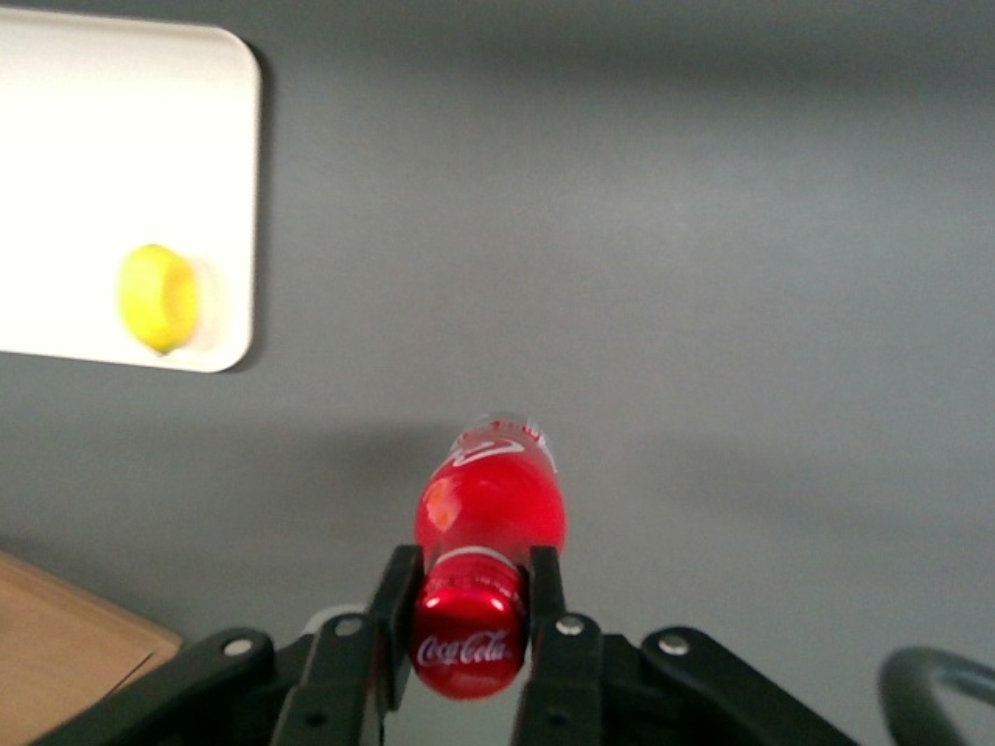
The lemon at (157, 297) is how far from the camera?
44.7 cm

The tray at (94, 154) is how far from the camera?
47.7 cm

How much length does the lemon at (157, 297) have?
8.1 cm

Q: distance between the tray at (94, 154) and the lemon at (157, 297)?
14.1 cm

